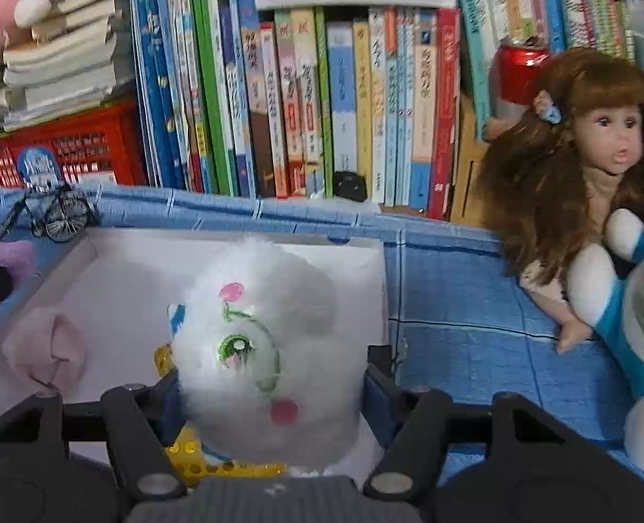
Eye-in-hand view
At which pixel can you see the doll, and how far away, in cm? (x=588, y=167), 28 cm
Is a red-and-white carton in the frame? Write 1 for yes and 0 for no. 0
